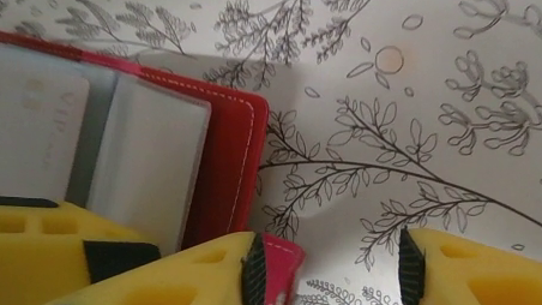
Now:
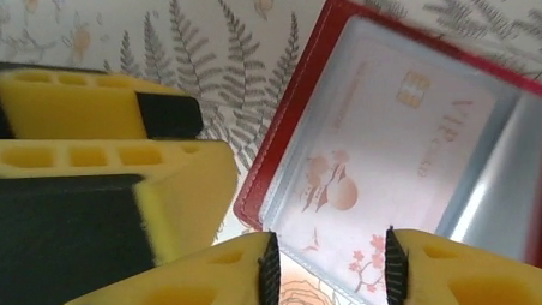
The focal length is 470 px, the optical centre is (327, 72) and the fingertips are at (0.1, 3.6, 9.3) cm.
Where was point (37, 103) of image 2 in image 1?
out of view
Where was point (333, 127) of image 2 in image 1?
out of view
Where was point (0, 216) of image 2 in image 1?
out of view
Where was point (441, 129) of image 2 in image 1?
[55, 122]
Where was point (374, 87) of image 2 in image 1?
[7, 100]
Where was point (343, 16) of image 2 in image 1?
out of view
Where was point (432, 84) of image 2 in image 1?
[44, 85]
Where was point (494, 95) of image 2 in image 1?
[87, 81]
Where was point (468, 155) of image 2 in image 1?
[75, 140]
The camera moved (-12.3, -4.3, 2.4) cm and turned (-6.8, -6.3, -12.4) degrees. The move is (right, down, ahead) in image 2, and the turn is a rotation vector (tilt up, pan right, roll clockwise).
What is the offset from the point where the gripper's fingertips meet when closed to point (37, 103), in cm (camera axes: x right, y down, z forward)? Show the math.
In image 1: out of view, so can't triangulate
Estimated depth: about 14.4 cm
Right of the camera = (x - centre x) * depth / focal length = (37 - 327) * 14.4 / 470 = -8.9 cm
Down from the camera = (y - centre y) * depth / focal length = (103 - 72) * 14.4 / 470 = 0.9 cm
From the fingertips = (right, down, depth) - fingertips = (-8.9, 0.9, 14.4) - (0.1, 3.6, 9.3) = (-9.0, -2.7, 5.1) cm
Between the fingers? no
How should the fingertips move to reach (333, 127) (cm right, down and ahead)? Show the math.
In image 1: out of view, so can't triangulate
Estimated depth: about 18.1 cm
Right of the camera = (x - centre x) * depth / focal length = (333 - 327) * 18.1 / 470 = 0.2 cm
Down from the camera = (y - centre y) * depth / focal length = (127 - 72) * 18.1 / 470 = 2.1 cm
From the fingertips = (right, down, depth) - fingertips = (0.2, 2.1, 18.1) - (0.1, 3.6, 9.3) = (0.1, -1.5, 8.8) cm
Between the fingers? no
